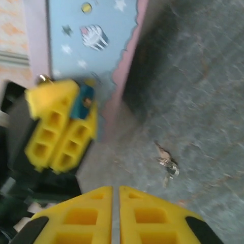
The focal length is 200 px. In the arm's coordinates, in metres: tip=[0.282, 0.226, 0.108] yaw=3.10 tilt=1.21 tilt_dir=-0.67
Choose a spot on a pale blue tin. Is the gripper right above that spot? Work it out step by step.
Pale blue tin: pixel (89, 41)
Going straight down, the gripper lands at: (240, 180)
Gap right in the image ~ -0.039 m
Gap up in the image ~ 0.096 m
Image right, in the arm's axes = (cos(yaw), sin(yaw)) = (cos(3.10), sin(3.10)) = (-0.999, 0.042)
Image up, in the arm's axes = (-sin(yaw), cos(yaw)) = (-0.042, -0.999)
Move = gap right * image right + gap up * image up = -0.039 * (-0.999, 0.042) + 0.096 * (-0.042, -0.999) = (0.035, -0.098) m
New position = tip + move = (0.282, 0.226) + (0.035, -0.098) = (0.317, 0.128) m
Length of the move = sqrt(0.035**2 + (-0.098)**2) = 0.104 m
Lined up (within 0.02 m)? 0.104 >= 0.02, so no
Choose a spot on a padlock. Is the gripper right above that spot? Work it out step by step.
Padlock: pixel (86, 98)
Going straight down, the gripper lands at: (240, 180)
Gap right in the image ~ -0.050 m
Gap up in the image ~ 0.058 m
Image right, in the arm's axes = (cos(yaw), sin(yaw)) = (cos(3.10), sin(3.10)) = (-0.999, 0.042)
Image up, in the arm's axes = (-sin(yaw), cos(yaw)) = (-0.042, -0.999)
Move = gap right * image right + gap up * image up = -0.050 * (-0.999, 0.042) + 0.058 * (-0.042, -0.999) = (0.048, -0.060) m
New position = tip + move = (0.282, 0.226) + (0.048, -0.060) = (0.330, 0.166) m
Length of the move = sqrt(0.048**2 + (-0.060)**2) = 0.077 m
Lined up (within 0.02 m)? 0.077 >= 0.02, so no
